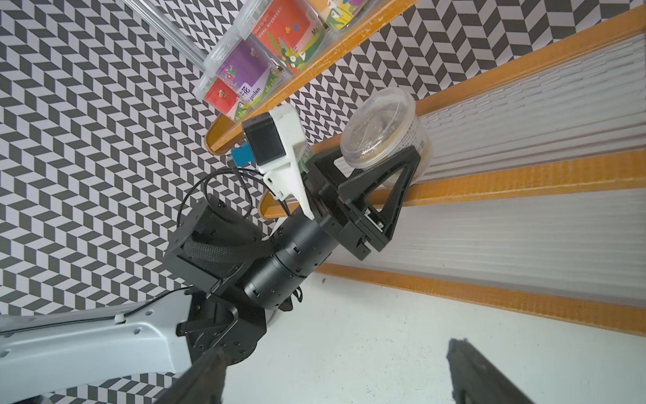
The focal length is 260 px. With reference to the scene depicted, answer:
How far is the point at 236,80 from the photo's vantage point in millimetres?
295

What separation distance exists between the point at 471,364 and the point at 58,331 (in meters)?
0.316

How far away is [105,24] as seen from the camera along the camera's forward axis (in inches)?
23.44

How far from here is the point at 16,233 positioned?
509mm

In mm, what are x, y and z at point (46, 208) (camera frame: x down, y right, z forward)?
(12, -577, 537)

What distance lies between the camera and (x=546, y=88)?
0.707 feet

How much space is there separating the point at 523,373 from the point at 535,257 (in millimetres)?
113

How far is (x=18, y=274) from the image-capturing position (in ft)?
1.673

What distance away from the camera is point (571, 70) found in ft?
0.688

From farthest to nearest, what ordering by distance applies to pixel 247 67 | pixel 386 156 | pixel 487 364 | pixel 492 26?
pixel 492 26, pixel 247 67, pixel 386 156, pixel 487 364

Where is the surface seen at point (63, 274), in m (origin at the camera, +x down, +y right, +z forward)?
(0.144, -0.556, 0.551)

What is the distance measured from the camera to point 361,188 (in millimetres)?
233

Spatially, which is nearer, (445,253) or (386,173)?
(386,173)

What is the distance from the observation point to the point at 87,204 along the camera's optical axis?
577 mm

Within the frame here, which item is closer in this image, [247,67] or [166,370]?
[166,370]

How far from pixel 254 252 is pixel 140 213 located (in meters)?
0.559

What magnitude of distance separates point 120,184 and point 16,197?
0.547 ft

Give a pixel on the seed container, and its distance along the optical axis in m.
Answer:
(381, 132), 0.238 m
